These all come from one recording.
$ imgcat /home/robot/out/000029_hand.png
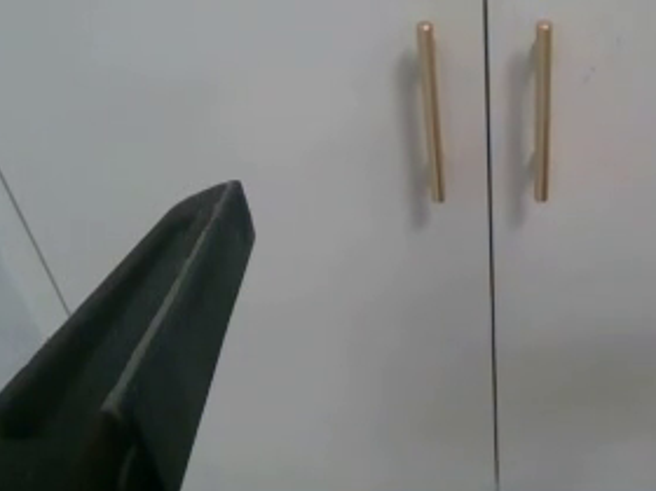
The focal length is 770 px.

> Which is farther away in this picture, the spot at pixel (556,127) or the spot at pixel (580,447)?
The spot at pixel (580,447) is the more distant one.
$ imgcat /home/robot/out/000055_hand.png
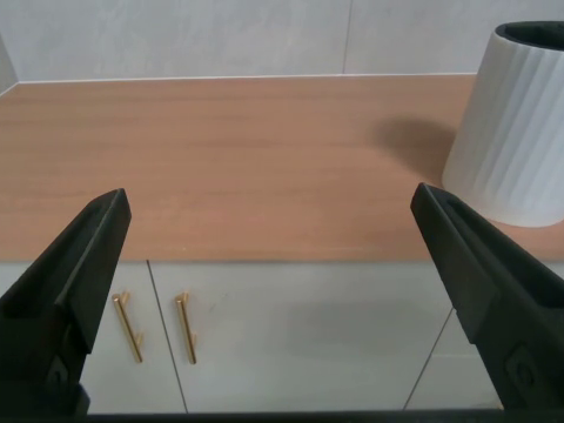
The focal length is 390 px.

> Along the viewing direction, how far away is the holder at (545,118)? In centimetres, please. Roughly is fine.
40 cm.
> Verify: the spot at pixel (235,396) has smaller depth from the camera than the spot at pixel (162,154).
no
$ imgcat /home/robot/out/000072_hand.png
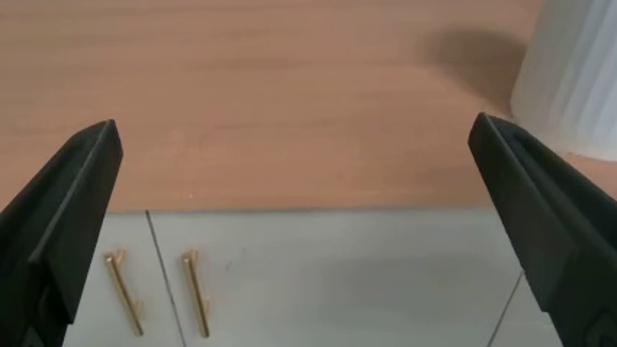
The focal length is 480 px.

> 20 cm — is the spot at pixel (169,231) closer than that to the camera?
no
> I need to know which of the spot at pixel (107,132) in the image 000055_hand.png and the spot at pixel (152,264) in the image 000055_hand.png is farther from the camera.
Probably the spot at pixel (107,132) in the image 000055_hand.png.
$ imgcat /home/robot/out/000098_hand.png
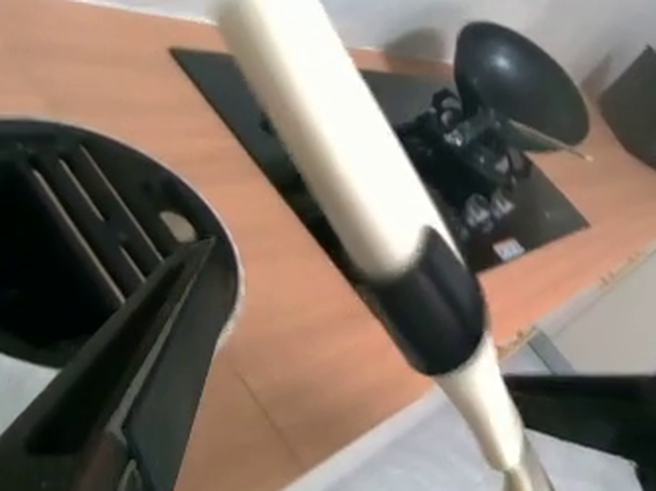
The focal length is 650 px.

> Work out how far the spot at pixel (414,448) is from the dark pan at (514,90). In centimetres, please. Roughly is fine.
approx 100 cm
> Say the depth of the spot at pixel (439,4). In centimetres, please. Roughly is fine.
117 cm from the camera.
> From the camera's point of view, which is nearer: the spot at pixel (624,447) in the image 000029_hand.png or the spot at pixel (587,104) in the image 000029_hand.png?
Closer: the spot at pixel (587,104) in the image 000029_hand.png
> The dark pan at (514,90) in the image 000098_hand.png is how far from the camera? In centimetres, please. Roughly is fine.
Close to 121 cm.
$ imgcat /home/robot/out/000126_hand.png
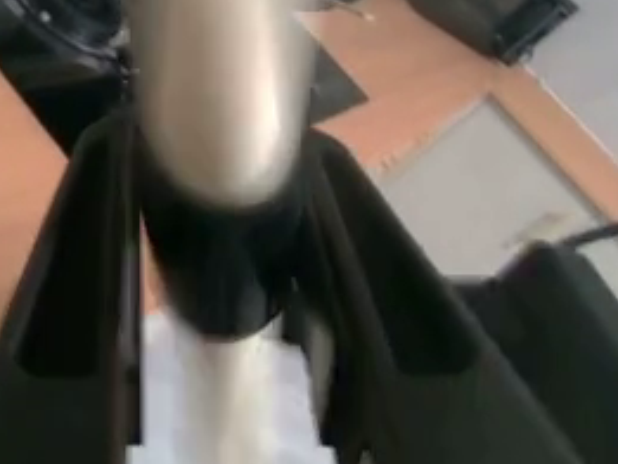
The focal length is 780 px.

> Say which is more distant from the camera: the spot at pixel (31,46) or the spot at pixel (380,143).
The spot at pixel (380,143).
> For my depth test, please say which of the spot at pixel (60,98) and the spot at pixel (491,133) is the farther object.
My answer is the spot at pixel (491,133).
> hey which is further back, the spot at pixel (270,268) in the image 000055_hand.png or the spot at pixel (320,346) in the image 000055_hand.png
I'd go with the spot at pixel (320,346) in the image 000055_hand.png.
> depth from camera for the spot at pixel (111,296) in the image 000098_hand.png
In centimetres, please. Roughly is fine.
Around 26 cm.
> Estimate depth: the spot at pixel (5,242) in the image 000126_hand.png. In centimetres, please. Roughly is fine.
Its depth is about 53 cm.
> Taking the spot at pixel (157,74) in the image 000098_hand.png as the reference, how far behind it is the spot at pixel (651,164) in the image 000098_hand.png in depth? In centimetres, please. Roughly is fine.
The gap is 103 cm.
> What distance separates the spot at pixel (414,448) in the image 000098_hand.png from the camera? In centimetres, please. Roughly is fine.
About 171 cm from the camera.
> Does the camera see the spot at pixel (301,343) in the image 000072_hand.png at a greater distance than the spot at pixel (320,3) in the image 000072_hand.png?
no
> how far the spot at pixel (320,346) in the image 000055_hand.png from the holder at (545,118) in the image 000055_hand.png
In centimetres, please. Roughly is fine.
Roughly 40 cm in a straight line.
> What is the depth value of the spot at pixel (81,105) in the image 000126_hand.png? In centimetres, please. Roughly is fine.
About 70 cm from the camera.
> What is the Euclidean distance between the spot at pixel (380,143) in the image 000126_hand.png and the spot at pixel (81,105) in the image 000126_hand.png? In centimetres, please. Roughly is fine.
About 56 cm.
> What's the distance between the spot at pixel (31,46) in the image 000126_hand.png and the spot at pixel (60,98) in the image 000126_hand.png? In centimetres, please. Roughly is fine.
They're about 7 cm apart.
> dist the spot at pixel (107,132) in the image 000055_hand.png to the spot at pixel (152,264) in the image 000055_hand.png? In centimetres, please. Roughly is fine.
About 33 cm.
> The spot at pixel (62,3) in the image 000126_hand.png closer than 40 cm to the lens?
no
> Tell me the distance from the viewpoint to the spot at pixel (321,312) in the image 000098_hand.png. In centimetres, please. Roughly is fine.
I'd say 63 cm.
